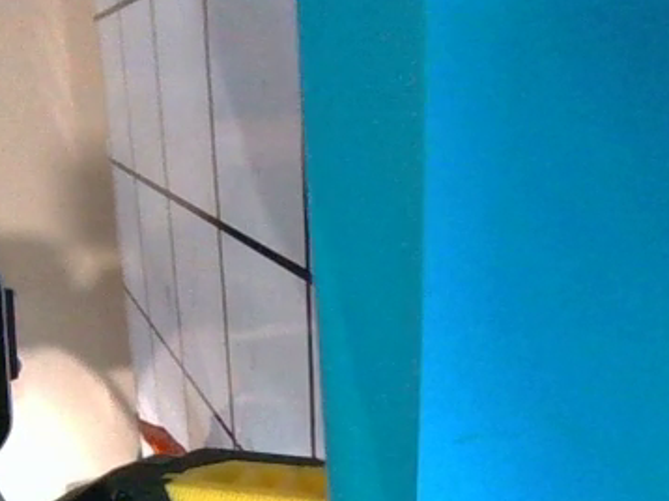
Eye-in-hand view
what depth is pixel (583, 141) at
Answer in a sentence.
It's about 11.4 cm away.

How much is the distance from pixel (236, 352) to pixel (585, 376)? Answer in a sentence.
They're about 21.8 cm apart.

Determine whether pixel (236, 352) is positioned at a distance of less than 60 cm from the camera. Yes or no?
Yes

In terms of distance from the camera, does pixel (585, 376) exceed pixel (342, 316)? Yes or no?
No

